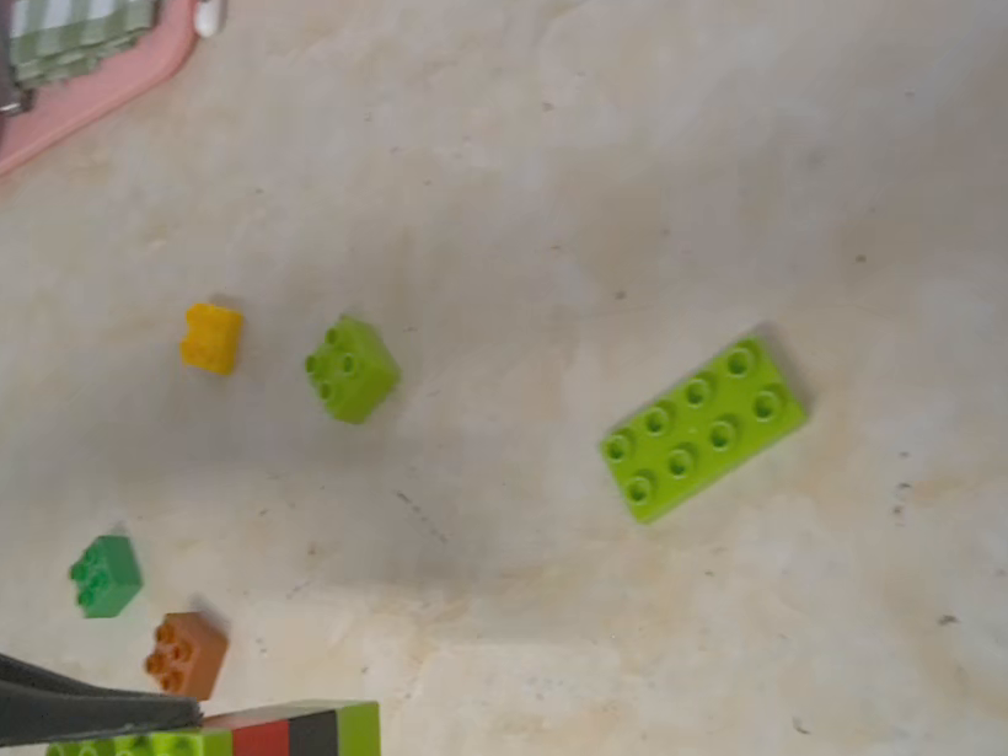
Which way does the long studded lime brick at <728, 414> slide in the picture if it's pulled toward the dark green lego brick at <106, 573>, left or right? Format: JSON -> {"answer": "left"}
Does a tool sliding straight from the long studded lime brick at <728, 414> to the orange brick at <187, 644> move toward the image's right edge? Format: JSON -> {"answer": "no"}
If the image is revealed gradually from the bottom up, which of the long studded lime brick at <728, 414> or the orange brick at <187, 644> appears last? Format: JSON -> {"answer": "the long studded lime brick"}
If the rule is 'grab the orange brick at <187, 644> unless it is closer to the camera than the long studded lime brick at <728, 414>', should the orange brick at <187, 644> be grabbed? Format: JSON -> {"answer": "yes"}
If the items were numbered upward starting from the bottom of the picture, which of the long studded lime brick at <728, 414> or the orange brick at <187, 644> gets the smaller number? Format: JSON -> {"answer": "the orange brick"}
